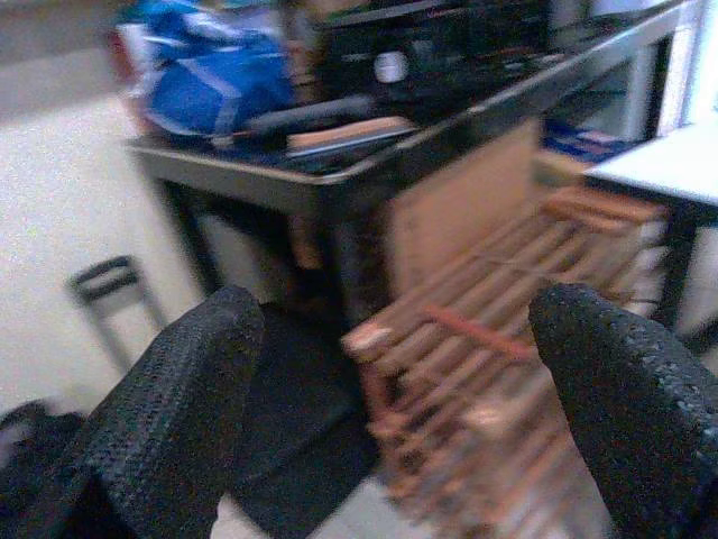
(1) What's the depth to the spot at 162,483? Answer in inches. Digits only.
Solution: 2.4
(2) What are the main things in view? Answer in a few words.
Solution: Dark table, blue bag, slatted wooden rack, white-topped table, luggage-style handle
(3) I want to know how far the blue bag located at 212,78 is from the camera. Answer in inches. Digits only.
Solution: 30.6
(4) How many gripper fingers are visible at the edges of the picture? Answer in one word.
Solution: Two
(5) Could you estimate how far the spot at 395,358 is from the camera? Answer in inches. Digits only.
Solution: 23.2
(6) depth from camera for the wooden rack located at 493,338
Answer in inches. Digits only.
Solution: 21.9
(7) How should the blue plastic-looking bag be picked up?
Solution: Grip a gathered fold of it gently and lift slowly, so it doesn't tear or spill.
